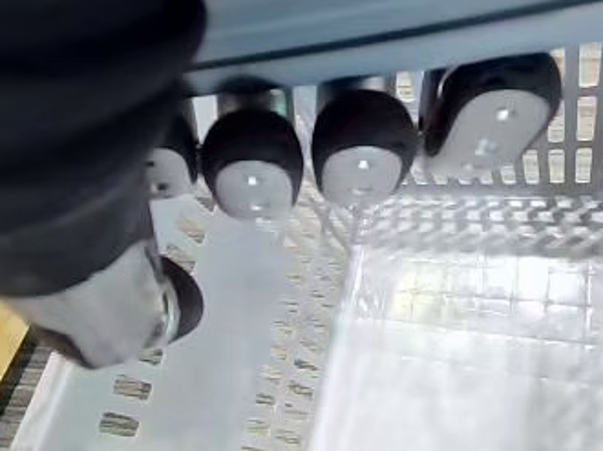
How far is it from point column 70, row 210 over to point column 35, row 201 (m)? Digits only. 0.004
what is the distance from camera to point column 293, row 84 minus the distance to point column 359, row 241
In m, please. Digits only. -0.285
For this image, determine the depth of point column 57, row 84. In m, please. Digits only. 0.053
